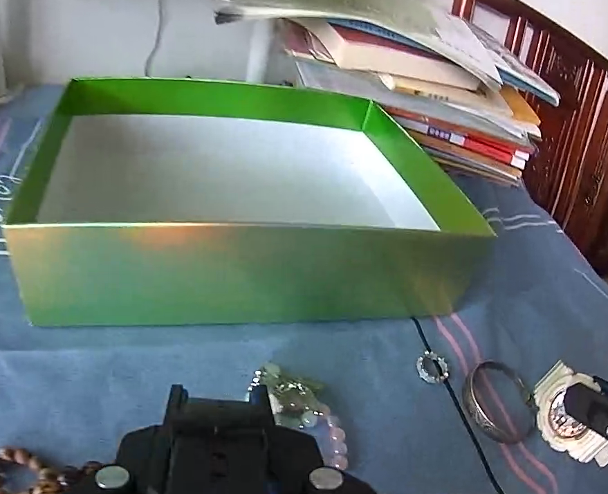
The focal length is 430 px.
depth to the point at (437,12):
425 mm.
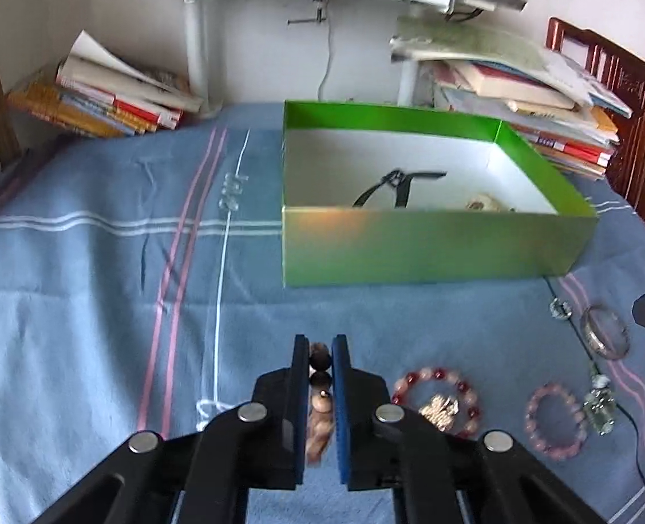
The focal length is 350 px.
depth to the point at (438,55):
324 mm.
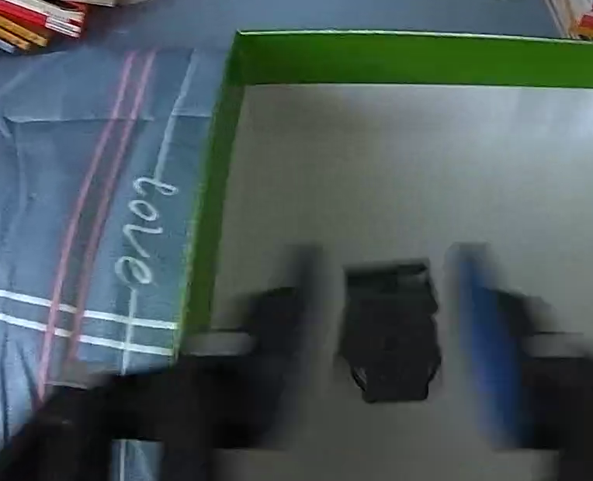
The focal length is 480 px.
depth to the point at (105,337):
223 mm.
